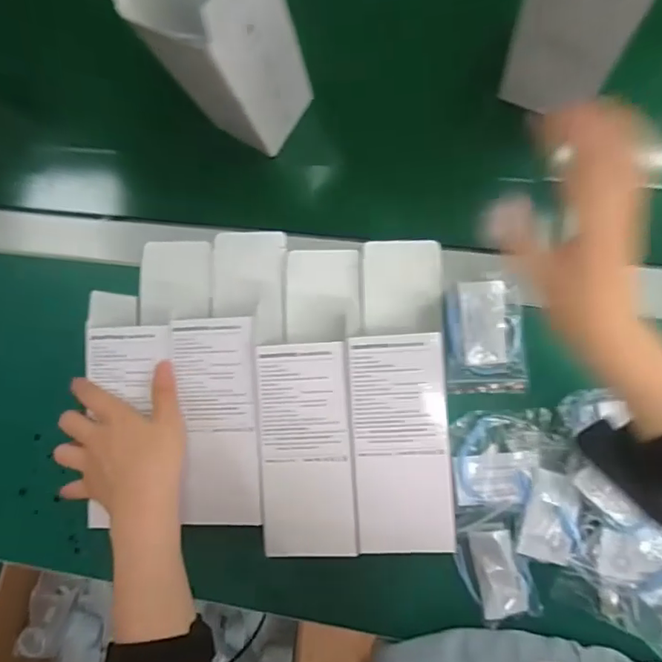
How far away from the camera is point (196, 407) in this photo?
43.7 cm

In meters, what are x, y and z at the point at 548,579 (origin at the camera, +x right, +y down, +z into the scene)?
(0.175, 0.201, 0.443)

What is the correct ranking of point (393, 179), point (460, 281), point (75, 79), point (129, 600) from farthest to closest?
point (75, 79) → point (393, 179) → point (460, 281) → point (129, 600)

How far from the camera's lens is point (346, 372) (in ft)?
1.372

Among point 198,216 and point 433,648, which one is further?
point 198,216

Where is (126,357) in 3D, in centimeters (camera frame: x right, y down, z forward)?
(-16.9, 2.2, 45.4)

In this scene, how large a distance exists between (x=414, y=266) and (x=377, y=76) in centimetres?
34.8

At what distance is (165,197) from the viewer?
0.978 metres

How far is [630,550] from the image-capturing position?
0.423m

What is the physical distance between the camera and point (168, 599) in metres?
0.349

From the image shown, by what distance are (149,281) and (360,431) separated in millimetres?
251

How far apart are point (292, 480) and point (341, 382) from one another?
8.5 centimetres

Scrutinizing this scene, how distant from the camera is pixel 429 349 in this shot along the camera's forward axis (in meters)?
0.413

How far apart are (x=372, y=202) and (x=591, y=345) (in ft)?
1.632

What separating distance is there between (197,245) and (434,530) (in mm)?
326

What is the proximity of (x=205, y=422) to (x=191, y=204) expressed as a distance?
652 mm

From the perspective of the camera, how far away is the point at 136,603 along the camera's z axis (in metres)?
0.345

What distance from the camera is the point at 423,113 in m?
0.702

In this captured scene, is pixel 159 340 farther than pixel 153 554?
Yes

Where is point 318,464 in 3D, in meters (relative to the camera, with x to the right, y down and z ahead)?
(-0.010, 0.103, 0.421)

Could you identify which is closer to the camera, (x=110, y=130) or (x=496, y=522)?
(x=496, y=522)

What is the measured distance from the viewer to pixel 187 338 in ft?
1.455

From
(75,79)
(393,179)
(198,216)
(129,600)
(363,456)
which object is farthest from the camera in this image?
(198,216)
